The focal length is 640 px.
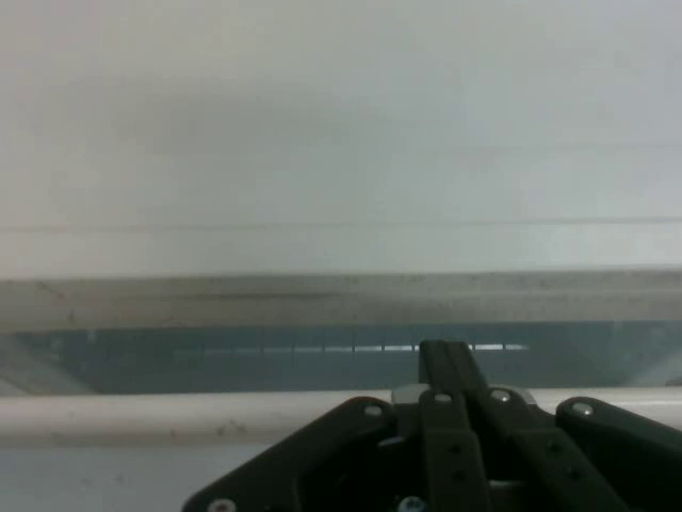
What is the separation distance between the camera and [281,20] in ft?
0.955

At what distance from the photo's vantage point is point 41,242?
0.247 metres

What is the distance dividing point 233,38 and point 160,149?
0.063 m

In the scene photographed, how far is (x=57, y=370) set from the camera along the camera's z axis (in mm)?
350

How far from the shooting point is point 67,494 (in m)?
0.495

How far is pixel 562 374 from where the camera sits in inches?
19.46

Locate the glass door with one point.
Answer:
(266,352)

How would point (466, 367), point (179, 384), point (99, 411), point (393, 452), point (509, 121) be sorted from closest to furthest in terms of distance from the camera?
point (393, 452)
point (466, 367)
point (99, 411)
point (509, 121)
point (179, 384)

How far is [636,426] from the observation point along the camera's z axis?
0.128 metres

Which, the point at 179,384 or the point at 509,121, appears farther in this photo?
the point at 179,384

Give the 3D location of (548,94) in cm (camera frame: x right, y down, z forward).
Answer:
(8.7, -6.8, 27.4)

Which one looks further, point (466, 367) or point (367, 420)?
point (466, 367)

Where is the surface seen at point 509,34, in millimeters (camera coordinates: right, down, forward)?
(74, -97, 287)

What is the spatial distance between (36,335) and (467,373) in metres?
0.235

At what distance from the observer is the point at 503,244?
246 mm

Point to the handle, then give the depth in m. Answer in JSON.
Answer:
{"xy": [161, 417], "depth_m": 0.234}

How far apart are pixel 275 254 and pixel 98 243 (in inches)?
2.65

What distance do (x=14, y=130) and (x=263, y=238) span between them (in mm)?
116

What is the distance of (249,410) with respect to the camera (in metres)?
0.235
